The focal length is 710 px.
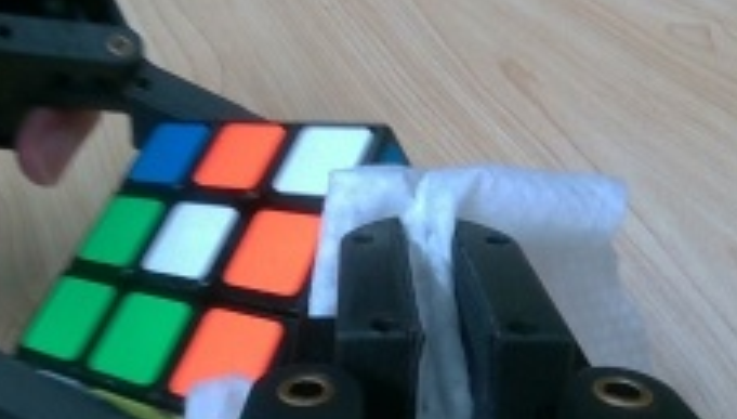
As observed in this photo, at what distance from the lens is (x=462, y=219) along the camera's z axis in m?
0.111

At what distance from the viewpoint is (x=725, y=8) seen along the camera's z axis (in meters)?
0.271

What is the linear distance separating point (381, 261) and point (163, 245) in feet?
0.158

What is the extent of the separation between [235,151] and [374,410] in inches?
2.68

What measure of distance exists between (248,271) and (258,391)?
45 mm

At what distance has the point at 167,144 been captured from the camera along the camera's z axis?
13.9 cm

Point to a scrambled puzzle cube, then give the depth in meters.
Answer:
(209,258), 0.117 meters

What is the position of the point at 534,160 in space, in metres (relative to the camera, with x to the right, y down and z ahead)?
(0.058, -0.017, 0.252)

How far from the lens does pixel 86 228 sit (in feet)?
0.985

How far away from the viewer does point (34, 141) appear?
0.526 feet

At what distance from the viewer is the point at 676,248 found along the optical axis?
215 millimetres

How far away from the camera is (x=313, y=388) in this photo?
72 millimetres

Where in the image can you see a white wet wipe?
[553,209]

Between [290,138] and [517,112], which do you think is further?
[517,112]

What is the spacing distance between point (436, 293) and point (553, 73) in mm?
199

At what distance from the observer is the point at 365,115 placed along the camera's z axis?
0.292m

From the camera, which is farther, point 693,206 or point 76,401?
point 693,206

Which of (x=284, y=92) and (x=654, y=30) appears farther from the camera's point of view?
(x=284, y=92)

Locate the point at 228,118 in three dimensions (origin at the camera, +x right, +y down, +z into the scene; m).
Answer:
(-0.029, -0.019, 0.148)
